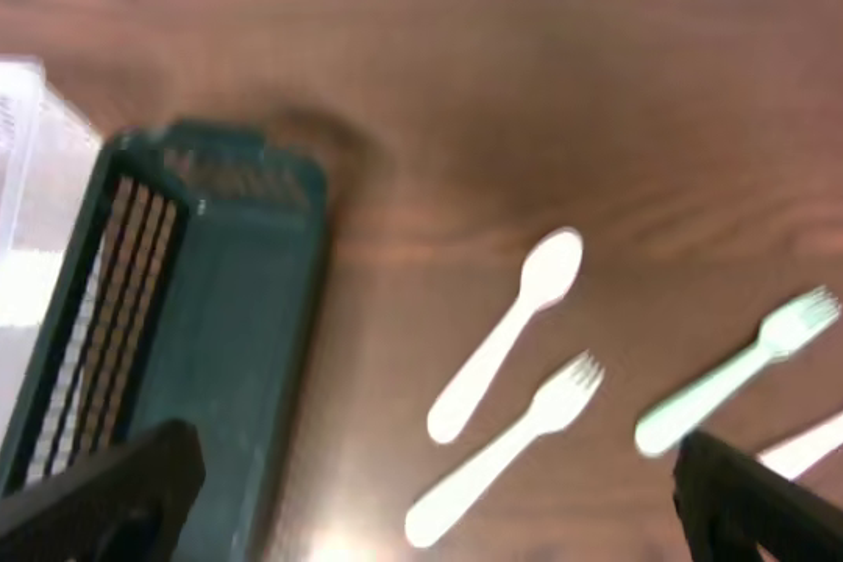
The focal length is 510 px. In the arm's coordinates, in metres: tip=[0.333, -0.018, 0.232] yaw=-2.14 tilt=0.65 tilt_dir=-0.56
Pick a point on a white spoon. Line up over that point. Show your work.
White spoon: pixel (551, 266)
Going straight down, the gripper lands at: (439, 413)
Error right in the image: about 0.076 m
Error up in the image: about 0.098 m
Image right, in the arm's axes = (cos(yaw), sin(yaw)) = (cos(-2.14), sin(-2.14)) = (-0.539, -0.842)
Image up, in the arm's axes = (-sin(yaw), cos(yaw)) = (0.842, -0.539)
Move = error right * image right + error up * image up = 0.076 * (-0.539, -0.842) + 0.098 * (0.842, -0.539) = (0.042, -0.117) m
New position = tip + move = (0.333, -0.018) + (0.042, -0.117) = (0.375, -0.135) m
Length of the move = sqrt(0.042^2 + (-0.117)^2) = 0.124 m
Lined up before moving (within 0.02 m)? 0.124 >= 0.02, so no
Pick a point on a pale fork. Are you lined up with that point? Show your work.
Pale fork: pixel (804, 317)
Going straight down, the gripper lands at: (439, 413)
Error right in the image: about 0.250 m
Error up in the image: about 0.064 m
Image right, in the arm's axes = (cos(yaw), sin(yaw)) = (cos(-2.14), sin(-2.14)) = (-0.539, -0.842)
Image up, in the arm's axes = (-sin(yaw), cos(yaw)) = (0.842, -0.539)
Move = error right * image right + error up * image up = 0.250 * (-0.539, -0.842) + 0.064 * (0.842, -0.539) = (-0.081, -0.245) m
New position = tip + move = (0.333, -0.018) + (-0.081, -0.245) = (0.252, -0.263) m
Length of the move = sqrt((-0.081)^2 + (-0.245)^2) = 0.258 m
Lined up (within 0.02 m)? 0.258 >= 0.02, so no
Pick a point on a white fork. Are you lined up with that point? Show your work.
White fork: pixel (565, 392)
Going straight down, the gripper lands at: (439, 413)
Error right in the image: about 0.084 m
Error up in the image: about 0.013 m
Image right, in the arm's axes = (cos(yaw), sin(yaw)) = (cos(-2.14), sin(-2.14)) = (-0.539, -0.842)
Image up, in the arm's axes = (-sin(yaw), cos(yaw)) = (0.842, -0.539)
Move = error right * image right + error up * image up = 0.084 * (-0.539, -0.842) + 0.013 * (0.842, -0.539) = (-0.034, -0.078) m
New position = tip + move = (0.333, -0.018) + (-0.034, -0.078) = (0.299, -0.096) m
Length of the move = sqrt((-0.034)^2 + (-0.078)^2) = 0.085 m
Lined up (within 0.02 m)? 0.085 >= 0.02, so no
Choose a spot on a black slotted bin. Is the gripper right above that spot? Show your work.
Black slotted bin: pixel (174, 337)
Going straight down, the gripper lands at: (439, 413)
Error right in the image: about -0.180 m
Error up in the image: about 0.047 m
Image right, in the arm's axes = (cos(yaw), sin(yaw)) = (cos(-2.14), sin(-2.14)) = (-0.539, -0.842)
Image up, in the arm's axes = (-sin(yaw), cos(yaw)) = (0.842, -0.539)
Move = error right * image right + error up * image up = -0.180 * (-0.539, -0.842) + 0.047 * (0.842, -0.539) = (0.137, 0.126) m
New position = tip + move = (0.333, -0.018) + (0.137, 0.126) = (0.470, 0.108) m
Length of the move = sqrt(0.137^2 + 0.126^2) = 0.186 m
Lined up (within 0.02 m)? 0.186 >= 0.02, so no
